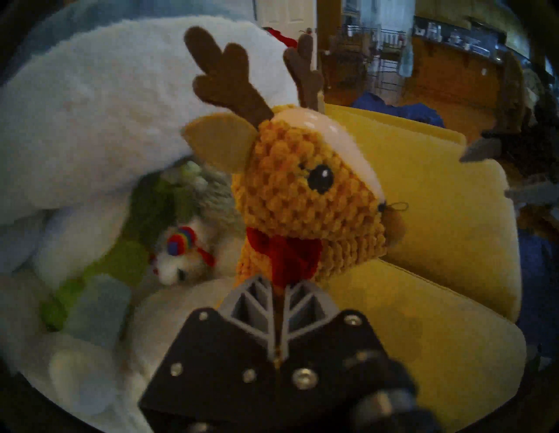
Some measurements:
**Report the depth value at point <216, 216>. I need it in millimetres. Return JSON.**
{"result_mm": 220}

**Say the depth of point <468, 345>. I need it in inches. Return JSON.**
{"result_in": 8.6}

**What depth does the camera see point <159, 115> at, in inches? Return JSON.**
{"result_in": 6.0}

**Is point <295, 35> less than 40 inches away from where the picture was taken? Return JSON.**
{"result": false}

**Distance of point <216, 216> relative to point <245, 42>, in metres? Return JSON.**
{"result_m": 0.170}

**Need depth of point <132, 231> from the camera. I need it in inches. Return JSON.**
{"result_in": 7.5}

